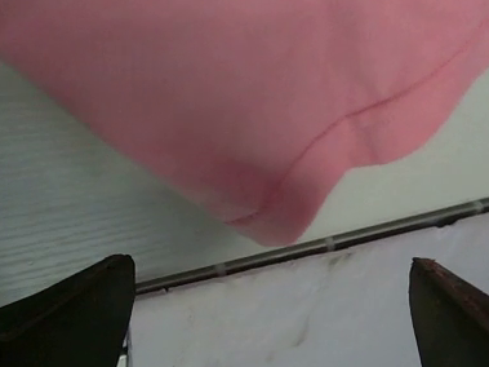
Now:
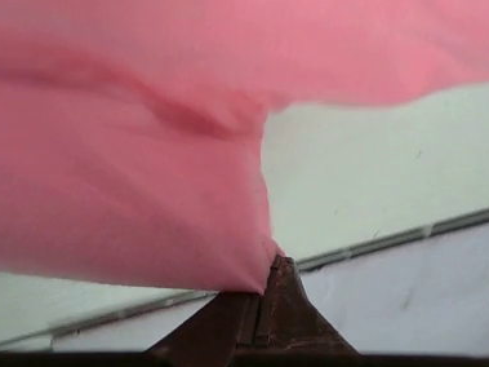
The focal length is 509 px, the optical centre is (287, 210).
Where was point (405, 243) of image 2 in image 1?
out of view
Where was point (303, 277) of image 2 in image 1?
[437, 229]
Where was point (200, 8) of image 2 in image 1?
out of view
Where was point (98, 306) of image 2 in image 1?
[201, 252]
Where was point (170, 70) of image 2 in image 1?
out of view
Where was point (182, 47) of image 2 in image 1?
out of view
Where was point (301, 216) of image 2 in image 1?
[471, 145]
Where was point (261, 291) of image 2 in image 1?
on the gripper
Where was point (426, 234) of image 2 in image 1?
out of view
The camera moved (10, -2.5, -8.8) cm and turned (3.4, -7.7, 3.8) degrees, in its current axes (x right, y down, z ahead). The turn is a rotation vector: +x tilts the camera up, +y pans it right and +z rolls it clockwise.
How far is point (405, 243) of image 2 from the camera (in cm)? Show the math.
Same point in image 1: out of view, so can't triangulate
Depth: about 35.8 cm
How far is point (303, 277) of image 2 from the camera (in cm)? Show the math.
Same point in image 1: (437, 229)
Lens distortion: small
With the camera's turn undone = (437, 229) rotated by (-3.4, 7.7, -3.8) degrees = (518, 248)
Parallax in x = 518 - 303 = 215 px
Pixels from centre = 518 - 287 = 231 px
Depth = (focal length * move right - pixels from centre * move ahead) / parallax = (509 * 10 - 231 * (-8.8)) / 215 = (5090 - (-2032.8)) / 215 = 7122.8 / 215 = 33.1 cm
